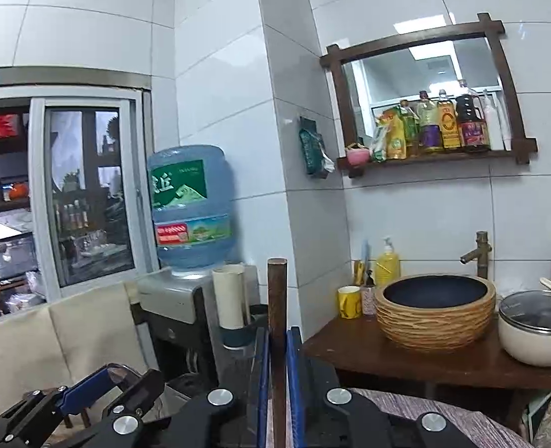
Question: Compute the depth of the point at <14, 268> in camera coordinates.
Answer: ~771 mm

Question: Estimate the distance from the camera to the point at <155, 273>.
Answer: ~1037 mm

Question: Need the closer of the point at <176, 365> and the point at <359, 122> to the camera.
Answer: The point at <176, 365>

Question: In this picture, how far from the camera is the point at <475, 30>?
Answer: ~771 mm

